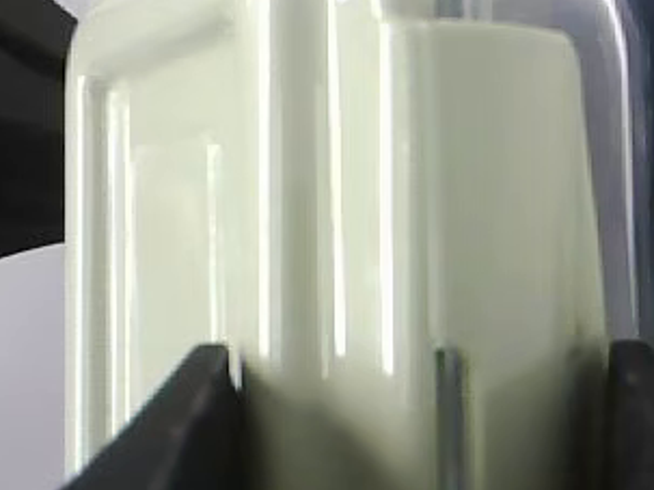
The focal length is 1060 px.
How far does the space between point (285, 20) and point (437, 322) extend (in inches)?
1.24

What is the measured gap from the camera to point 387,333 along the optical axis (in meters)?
0.091

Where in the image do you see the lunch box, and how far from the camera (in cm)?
[359,253], 9.3 cm

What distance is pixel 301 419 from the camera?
99mm

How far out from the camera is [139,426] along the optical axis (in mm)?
99

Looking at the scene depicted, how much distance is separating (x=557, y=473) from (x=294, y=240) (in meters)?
0.033

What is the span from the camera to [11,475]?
96.7 cm

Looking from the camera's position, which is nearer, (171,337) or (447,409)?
(447,409)

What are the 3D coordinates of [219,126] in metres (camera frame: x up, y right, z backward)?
(0.013, -0.012, -0.115)

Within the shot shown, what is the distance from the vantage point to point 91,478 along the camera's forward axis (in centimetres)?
9.1

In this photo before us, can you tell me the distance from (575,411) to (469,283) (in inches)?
0.77

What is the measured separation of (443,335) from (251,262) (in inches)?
0.88

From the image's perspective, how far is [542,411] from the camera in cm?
9.6

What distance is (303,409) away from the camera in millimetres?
98

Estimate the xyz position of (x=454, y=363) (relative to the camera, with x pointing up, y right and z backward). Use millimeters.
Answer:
(-10, 11, -90)

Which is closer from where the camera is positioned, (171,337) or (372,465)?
(372,465)

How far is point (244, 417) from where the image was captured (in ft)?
0.359
